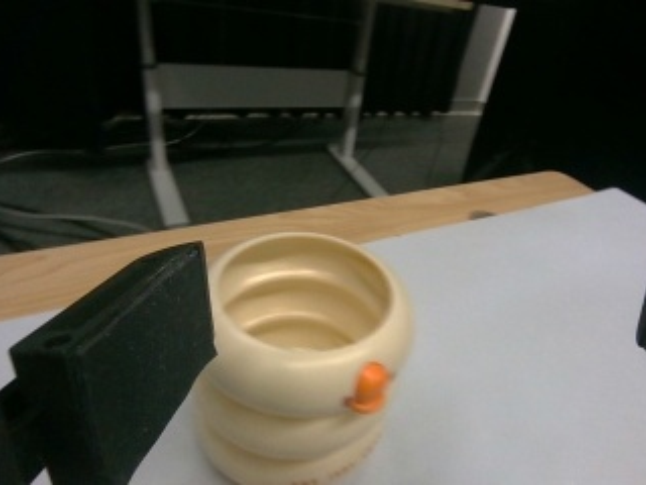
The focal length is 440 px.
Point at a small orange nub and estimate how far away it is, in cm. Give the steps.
Position in the image: (366, 401)
Edges: (360, 411), (383, 366)
Apparent size = √((383 - 360)² + (411 - 366)²) = 51 px
Physical size ≈ 2.0 cm
Depth = focal length · physical size / apparent size = 440 · 2.0 / 51 = 17.3 cm
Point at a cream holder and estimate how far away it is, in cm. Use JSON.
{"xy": [309, 308], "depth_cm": 25.2}
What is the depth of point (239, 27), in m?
1.597
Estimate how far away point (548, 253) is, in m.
0.458
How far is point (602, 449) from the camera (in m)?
0.275
